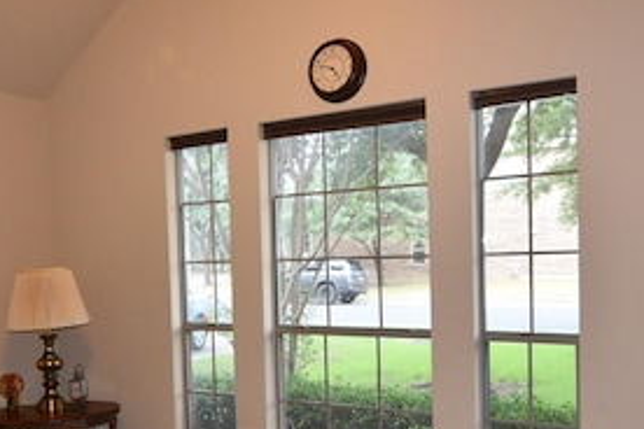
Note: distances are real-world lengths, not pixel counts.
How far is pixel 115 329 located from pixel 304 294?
4.17 feet

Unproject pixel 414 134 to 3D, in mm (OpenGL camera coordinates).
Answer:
(419, 363, -3359)

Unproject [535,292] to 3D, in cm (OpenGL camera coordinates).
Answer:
(91, -35, -305)

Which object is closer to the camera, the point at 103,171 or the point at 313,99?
the point at 313,99

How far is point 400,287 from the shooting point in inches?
132

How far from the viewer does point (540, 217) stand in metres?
3.05

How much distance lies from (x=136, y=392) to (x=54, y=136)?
1.71m

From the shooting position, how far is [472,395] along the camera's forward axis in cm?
307

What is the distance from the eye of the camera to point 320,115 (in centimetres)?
348

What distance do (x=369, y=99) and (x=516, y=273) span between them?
1.04 m

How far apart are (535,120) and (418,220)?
2.18 feet

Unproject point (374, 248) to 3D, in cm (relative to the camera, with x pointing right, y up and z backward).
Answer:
(25, -18, -345)

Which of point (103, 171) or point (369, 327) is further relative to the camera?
point (103, 171)

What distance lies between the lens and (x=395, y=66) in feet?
10.7

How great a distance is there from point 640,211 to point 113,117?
2870 mm

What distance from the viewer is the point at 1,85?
4.11 metres

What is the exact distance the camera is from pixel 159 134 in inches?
156

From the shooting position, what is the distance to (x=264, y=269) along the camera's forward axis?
3652mm

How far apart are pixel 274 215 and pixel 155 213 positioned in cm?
75

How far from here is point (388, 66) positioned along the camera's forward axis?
10.8 feet

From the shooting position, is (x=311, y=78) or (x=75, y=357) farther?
(x=75, y=357)
